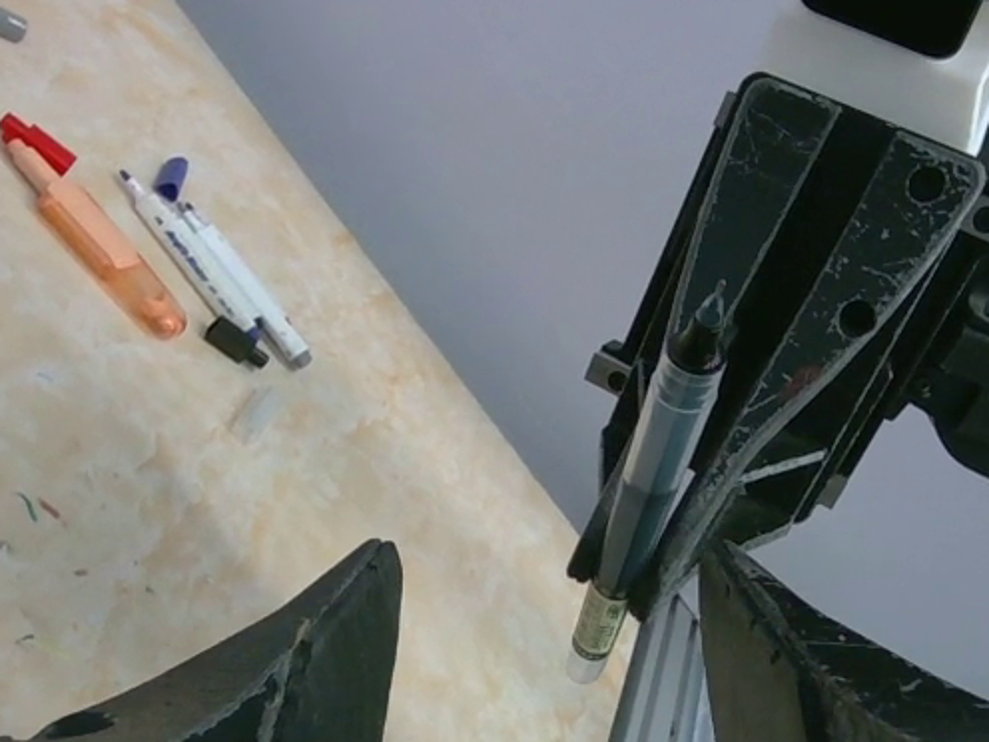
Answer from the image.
Q: Looking at the image, how far left or right of the fingertips is the purple cap at (170, 176) in inches? Reply in plain English.
A: Something like 8.3 inches to the left.
Q: how far left or right do the fingers have to go to be in line with the pen at (276, 330)
Report lengths in inches. Reply in plain English.
A: It's 6.0 inches to the left.
Q: How far past the fingertips, in the pointing direction, is the pen at (276, 330) in inches? Reply in plain English.
A: That'd be 11.1 inches.
Q: What's the approach-axis offset to the purple cap at (170, 176) from the fingertips in inches? Reply in plain English.
A: Around 13.6 inches forward.
